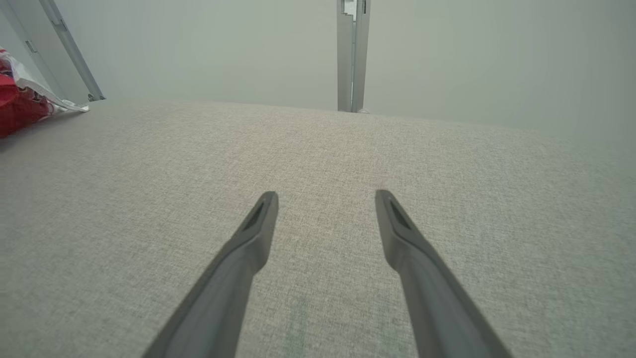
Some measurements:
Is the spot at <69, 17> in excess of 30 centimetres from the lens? yes
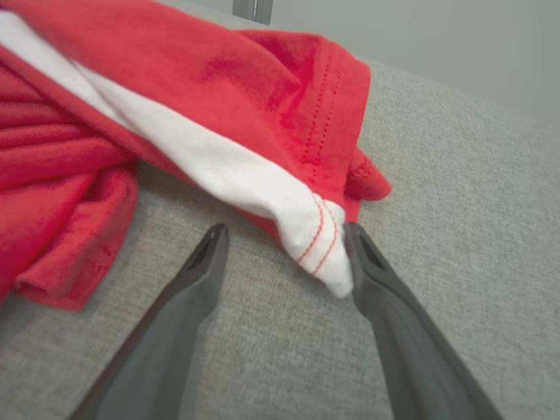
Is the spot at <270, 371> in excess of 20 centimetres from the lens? no
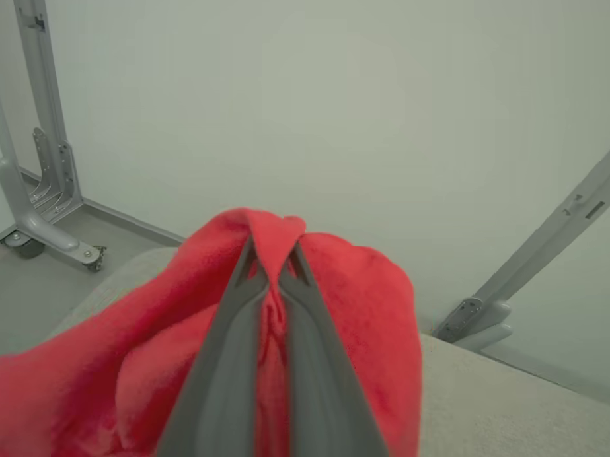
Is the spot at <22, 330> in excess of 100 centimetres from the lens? no
